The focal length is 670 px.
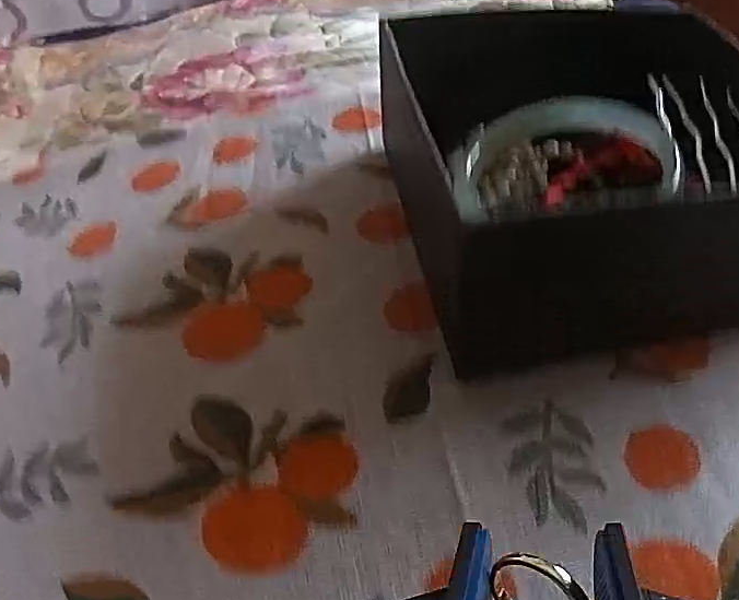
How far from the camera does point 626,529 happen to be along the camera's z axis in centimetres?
14.4

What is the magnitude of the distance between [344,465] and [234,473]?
2.9cm

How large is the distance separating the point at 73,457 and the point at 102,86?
1.047 meters

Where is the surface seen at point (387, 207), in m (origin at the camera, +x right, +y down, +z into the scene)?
(0.006, -0.033, 0.238)

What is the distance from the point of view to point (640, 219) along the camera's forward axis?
0.145 meters

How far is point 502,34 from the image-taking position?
23.3cm

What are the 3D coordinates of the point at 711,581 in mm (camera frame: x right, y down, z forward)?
(77, 65, 131)

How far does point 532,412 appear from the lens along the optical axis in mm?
172

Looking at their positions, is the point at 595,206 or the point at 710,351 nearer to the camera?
the point at 595,206

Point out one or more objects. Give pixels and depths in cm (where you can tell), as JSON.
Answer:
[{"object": "pale green bangle", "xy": [547, 127]}, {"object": "open black box", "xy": [634, 280], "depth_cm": 15.9}, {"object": "bed", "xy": [131, 400], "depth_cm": 18.8}]

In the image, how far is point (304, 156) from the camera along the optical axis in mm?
266

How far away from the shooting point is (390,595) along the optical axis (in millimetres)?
141

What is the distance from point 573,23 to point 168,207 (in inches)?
6.56

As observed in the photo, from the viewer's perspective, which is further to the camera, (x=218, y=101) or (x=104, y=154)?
(x=218, y=101)

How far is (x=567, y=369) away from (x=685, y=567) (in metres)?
0.065

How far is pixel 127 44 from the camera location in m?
1.164

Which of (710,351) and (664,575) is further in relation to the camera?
(710,351)

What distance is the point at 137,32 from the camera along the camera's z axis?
1.203 m
